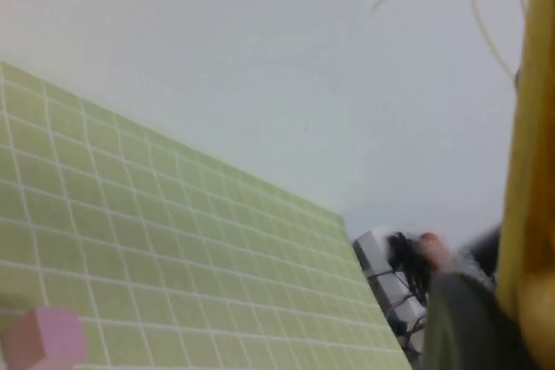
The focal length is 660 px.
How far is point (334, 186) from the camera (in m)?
1.006
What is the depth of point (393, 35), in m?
0.761
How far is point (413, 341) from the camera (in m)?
1.109
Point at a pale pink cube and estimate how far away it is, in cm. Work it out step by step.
Position in the image: (41, 342)
Edges: (4, 352), (82, 335)
Size in the image = √((82 - 4)² + (352 - 335)²) = 80 px
True size ≈ 5.6 cm
Depth = focal length · true size / size in the image = 660 · 5.6 / 80 = 46.2 cm
